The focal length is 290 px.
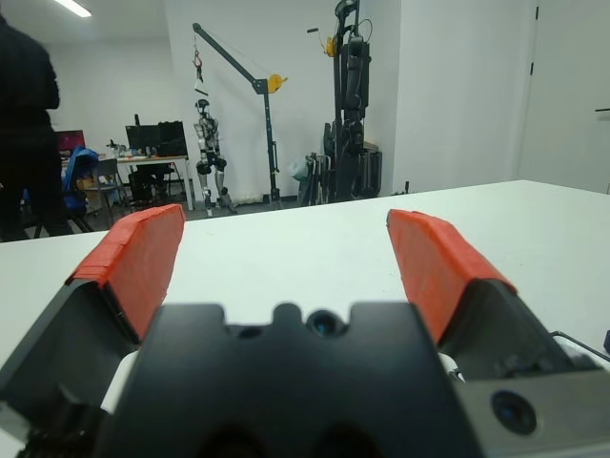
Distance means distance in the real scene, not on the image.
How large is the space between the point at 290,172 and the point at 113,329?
139.96 inches

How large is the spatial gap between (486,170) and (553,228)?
319.7 cm

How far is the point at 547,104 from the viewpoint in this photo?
8.511ft

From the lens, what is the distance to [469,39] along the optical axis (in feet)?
8.781

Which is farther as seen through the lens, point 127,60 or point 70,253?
point 127,60

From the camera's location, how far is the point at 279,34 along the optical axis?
3.003 m

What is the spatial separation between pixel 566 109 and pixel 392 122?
4.847ft

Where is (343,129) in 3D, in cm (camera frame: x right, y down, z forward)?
(42.7, -83.3, 216.0)

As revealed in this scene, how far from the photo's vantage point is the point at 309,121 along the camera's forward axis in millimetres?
3356

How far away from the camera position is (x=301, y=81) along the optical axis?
3193mm

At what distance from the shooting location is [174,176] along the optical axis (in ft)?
11.732

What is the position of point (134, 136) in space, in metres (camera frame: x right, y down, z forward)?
(-1.712, -1.159, 3.224)

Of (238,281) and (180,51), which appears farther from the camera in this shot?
(180,51)

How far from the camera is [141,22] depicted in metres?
3.127

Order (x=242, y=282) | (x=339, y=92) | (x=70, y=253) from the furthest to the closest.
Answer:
(x=339, y=92) → (x=70, y=253) → (x=242, y=282)

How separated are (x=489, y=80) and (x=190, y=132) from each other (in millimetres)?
3121

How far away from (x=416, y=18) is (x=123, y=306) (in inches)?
138.23

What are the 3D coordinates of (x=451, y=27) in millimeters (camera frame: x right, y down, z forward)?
(1541, -1992, 2645)

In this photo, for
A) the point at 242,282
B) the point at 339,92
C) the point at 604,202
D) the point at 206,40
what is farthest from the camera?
the point at 206,40

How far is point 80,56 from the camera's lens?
10.534ft

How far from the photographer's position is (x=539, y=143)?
2.720 meters

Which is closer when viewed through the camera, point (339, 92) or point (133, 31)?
point (339, 92)

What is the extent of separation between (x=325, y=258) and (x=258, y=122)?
125.21 inches
